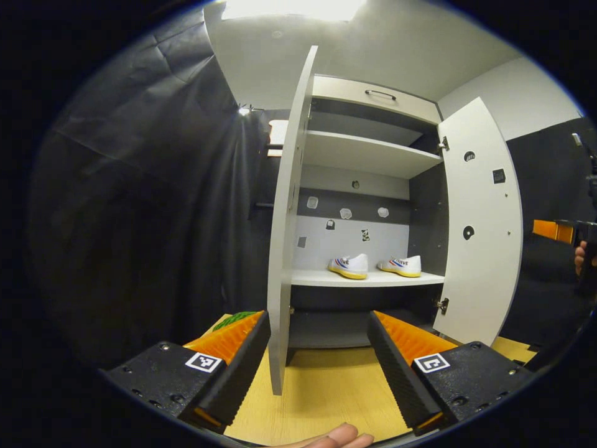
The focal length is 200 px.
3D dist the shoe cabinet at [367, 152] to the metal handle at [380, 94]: 0.28 m.
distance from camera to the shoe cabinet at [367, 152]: 0.59 m.
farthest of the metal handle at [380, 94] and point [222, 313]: Point [222, 313].
